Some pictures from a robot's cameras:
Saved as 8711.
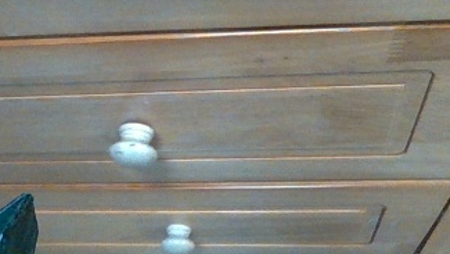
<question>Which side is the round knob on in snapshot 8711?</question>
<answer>left</answer>
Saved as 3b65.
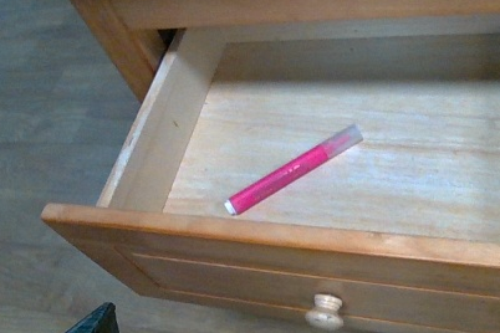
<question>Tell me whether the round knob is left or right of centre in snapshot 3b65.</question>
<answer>right</answer>
